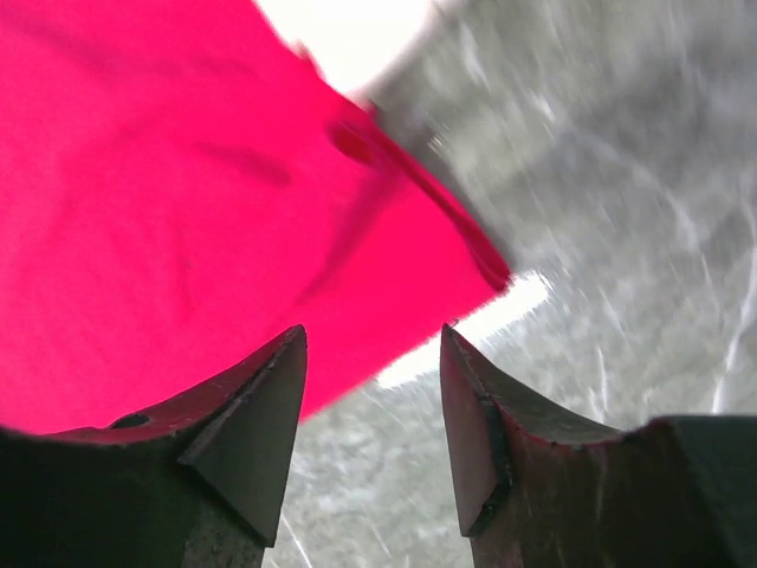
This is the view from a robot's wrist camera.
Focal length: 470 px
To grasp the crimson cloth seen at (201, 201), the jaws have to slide left.
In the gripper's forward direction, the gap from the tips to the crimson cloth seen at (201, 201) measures 10.9 cm.
